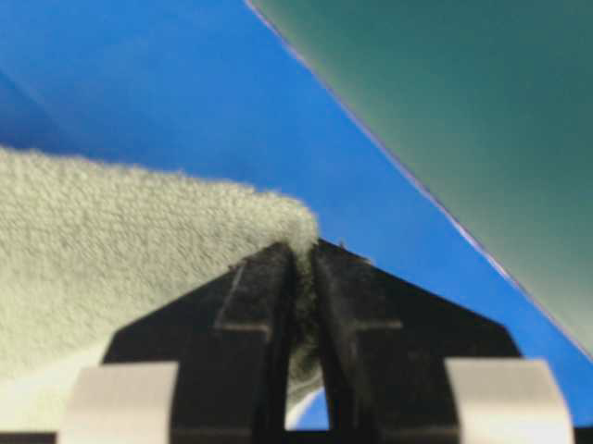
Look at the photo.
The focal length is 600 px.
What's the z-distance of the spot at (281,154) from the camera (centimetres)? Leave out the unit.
35.5
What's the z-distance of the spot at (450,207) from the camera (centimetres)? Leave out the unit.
37.6
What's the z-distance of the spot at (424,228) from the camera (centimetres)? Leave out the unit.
37.2
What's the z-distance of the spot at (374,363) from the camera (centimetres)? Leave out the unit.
8.1
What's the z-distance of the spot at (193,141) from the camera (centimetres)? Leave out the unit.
33.8
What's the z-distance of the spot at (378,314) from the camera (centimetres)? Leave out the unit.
9.7
